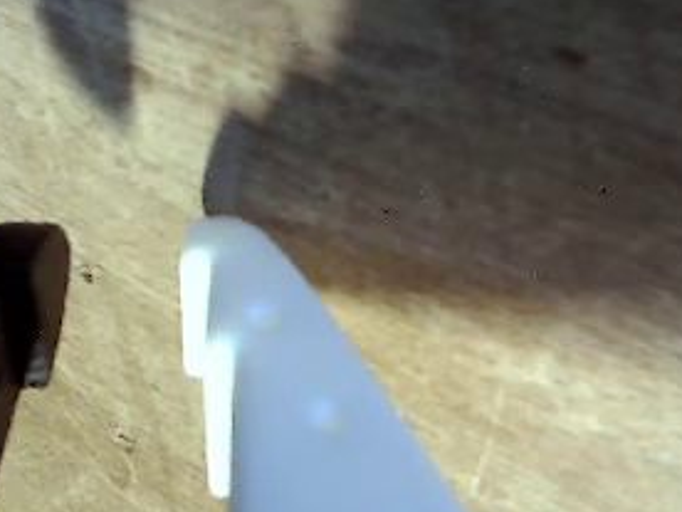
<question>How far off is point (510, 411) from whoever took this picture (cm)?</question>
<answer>11.5</answer>
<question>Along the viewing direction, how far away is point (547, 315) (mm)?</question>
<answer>106</answer>
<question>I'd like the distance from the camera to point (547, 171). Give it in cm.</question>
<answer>9.8</answer>
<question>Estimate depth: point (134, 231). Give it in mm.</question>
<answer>133</answer>
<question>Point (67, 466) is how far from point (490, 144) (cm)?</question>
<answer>9.0</answer>
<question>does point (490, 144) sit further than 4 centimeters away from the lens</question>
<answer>Yes.</answer>
